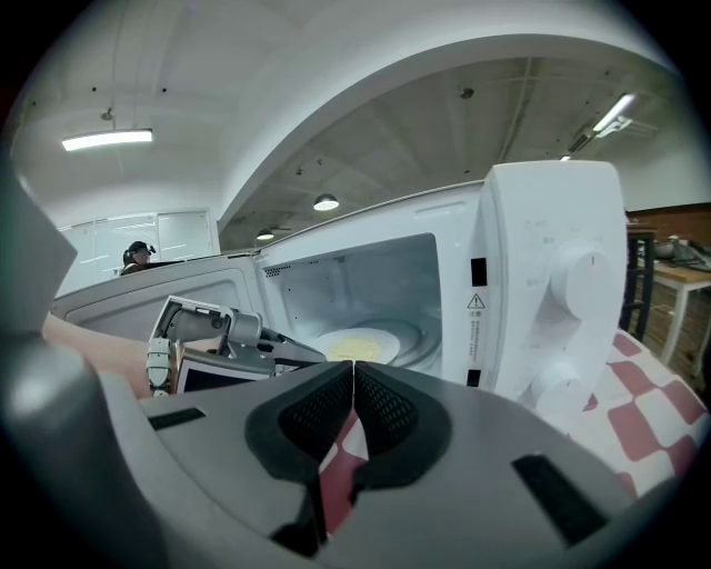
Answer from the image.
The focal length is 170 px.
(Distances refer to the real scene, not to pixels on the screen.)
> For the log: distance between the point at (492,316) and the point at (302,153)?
375.1 cm
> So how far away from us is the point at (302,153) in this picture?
267.3 cm
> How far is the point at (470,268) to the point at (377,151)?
413.8 cm
